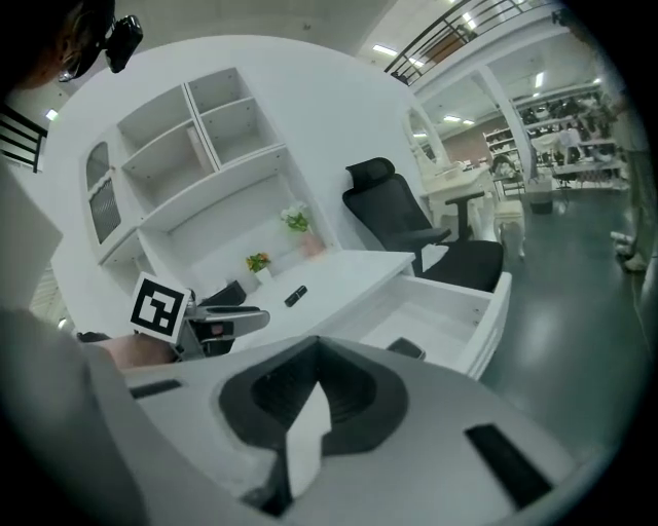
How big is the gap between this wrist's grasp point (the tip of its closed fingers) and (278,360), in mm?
38

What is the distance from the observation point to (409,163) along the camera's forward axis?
43.87 inches

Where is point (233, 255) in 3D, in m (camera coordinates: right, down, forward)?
(-0.452, -0.038, 0.736)

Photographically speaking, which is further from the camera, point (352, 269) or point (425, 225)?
point (425, 225)

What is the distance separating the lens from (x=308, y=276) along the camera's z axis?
0.547 m

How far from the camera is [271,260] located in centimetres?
79.7

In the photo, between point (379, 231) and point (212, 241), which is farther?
point (379, 231)

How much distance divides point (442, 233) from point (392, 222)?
487mm

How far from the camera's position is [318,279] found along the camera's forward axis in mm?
477

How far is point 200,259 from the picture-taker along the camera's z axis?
67.7cm

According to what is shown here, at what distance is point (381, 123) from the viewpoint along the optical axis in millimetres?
978

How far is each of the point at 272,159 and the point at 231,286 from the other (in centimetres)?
59.5

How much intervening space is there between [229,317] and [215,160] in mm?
618

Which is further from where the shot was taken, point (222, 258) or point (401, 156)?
point (401, 156)

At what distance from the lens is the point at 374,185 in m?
0.882

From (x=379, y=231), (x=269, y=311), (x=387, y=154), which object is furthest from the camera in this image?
(x=387, y=154)

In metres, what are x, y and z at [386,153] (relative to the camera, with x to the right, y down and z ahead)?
(0.497, -0.846, 1.004)

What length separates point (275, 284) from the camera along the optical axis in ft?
2.162

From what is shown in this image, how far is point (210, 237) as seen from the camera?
0.685m

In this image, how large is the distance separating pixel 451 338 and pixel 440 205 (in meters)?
1.277

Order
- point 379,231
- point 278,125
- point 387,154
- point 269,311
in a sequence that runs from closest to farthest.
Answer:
point 269,311, point 278,125, point 379,231, point 387,154

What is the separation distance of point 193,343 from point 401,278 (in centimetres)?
41.9

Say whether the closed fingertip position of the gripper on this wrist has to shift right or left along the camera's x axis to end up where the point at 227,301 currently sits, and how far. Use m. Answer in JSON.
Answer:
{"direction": "left", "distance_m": 0.413}

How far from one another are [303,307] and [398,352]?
0.727ft

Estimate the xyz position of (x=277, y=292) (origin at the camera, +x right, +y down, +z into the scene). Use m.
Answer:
(-0.163, 0.108, 0.548)

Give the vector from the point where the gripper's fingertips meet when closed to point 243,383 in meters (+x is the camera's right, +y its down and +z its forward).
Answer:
(-0.026, -0.003, -0.056)

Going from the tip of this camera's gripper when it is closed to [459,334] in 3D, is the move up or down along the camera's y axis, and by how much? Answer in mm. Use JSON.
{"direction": "down", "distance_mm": 84}
